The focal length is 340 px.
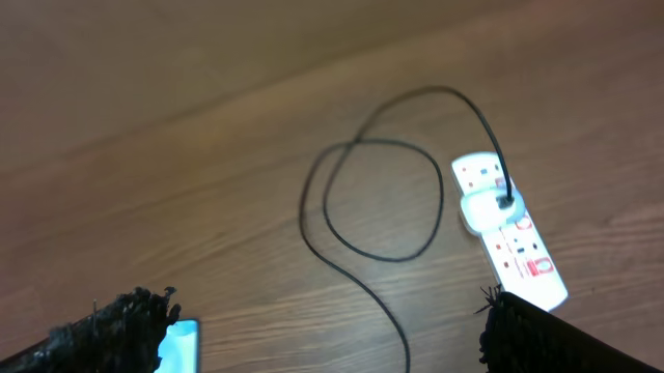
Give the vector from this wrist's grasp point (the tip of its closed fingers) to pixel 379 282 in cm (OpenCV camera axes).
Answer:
(6.7, 9.6, 35.7)

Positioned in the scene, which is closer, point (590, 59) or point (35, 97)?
point (590, 59)

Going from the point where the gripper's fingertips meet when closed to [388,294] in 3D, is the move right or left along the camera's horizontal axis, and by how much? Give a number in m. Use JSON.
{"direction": "right", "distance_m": 0.079}

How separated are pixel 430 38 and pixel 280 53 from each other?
0.818 ft

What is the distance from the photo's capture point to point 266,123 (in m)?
0.582

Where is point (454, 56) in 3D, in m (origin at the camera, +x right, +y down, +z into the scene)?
(0.201, -0.206, 0.536)

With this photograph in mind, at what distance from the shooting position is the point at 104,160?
649 mm

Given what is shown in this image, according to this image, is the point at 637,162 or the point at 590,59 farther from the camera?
the point at 590,59

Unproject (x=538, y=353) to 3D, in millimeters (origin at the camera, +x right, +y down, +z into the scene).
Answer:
(47, 38, 75)

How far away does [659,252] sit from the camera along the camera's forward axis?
387 mm

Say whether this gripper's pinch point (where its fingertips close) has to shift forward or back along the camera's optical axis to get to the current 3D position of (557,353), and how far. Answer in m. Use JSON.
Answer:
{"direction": "back", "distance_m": 0.026}

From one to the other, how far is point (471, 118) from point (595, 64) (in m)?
0.186

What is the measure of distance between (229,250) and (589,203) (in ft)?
1.636

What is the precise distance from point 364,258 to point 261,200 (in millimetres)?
187

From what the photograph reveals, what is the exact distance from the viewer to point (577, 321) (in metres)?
0.384

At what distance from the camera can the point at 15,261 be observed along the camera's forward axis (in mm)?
618

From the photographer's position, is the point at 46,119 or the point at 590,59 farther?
the point at 46,119

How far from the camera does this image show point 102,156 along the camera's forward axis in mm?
653

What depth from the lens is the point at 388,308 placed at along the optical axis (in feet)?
1.437

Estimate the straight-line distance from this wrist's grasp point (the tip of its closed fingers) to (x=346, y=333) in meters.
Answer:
0.381

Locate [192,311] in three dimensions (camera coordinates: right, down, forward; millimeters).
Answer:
(-204, 190, 501)

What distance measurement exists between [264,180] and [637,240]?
500 mm

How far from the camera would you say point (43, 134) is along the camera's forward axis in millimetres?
616

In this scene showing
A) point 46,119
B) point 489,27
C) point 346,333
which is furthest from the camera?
point 46,119

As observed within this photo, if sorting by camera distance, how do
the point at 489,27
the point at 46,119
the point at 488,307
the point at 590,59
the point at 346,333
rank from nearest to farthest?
the point at 488,307 → the point at 346,333 → the point at 590,59 → the point at 489,27 → the point at 46,119

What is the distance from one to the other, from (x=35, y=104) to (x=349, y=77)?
52.2cm

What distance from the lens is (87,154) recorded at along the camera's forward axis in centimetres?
66.6
